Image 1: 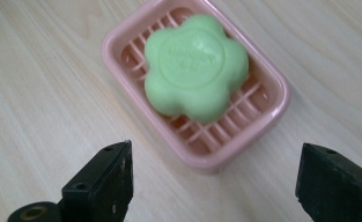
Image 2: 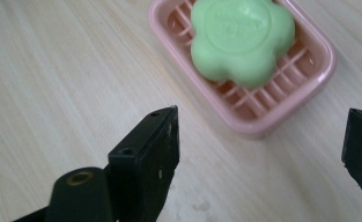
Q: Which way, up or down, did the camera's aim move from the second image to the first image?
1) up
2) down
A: 1
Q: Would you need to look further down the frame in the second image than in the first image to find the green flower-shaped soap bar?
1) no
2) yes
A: 1
